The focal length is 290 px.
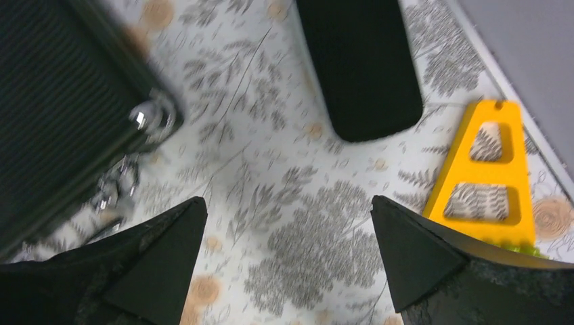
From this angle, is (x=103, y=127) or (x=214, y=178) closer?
(x=103, y=127)

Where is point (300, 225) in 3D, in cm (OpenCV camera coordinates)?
(1.0, 5.6, 27.5)

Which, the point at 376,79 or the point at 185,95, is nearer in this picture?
the point at 376,79

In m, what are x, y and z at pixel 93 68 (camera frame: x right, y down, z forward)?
(-0.135, -0.067, 0.199)

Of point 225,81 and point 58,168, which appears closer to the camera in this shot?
point 58,168

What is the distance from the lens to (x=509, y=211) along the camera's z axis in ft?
0.856

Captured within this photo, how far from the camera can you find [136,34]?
0.261m

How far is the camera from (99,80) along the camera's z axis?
0.658ft

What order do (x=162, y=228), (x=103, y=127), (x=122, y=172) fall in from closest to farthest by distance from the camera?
(x=162, y=228), (x=103, y=127), (x=122, y=172)

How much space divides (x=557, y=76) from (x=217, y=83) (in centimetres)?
28.7

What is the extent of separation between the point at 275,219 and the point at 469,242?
0.204 meters

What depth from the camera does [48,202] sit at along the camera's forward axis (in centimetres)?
21.7

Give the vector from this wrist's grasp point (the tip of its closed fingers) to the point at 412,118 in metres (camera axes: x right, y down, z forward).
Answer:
(0.092, -0.054, 0.066)

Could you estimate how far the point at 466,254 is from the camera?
73 millimetres

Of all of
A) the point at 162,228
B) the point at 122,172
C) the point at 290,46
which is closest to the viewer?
the point at 162,228

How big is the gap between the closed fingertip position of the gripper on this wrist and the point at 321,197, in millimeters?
125

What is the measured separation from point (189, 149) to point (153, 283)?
19.1cm

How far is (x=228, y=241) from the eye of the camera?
0.281m

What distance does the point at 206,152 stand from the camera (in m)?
0.271

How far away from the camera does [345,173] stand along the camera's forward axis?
267mm

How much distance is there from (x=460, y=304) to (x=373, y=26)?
19.4 centimetres

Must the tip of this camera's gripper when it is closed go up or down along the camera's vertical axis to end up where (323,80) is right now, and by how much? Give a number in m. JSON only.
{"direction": "up", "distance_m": 0.081}

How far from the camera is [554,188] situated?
0.257 metres

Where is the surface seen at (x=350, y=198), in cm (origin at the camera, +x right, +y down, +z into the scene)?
(5.6, 3.0, 26.9)

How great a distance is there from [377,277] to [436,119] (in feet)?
0.511

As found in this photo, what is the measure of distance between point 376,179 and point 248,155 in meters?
0.119

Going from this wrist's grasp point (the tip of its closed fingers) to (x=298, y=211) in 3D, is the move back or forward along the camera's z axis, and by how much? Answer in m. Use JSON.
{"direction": "forward", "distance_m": 0.124}
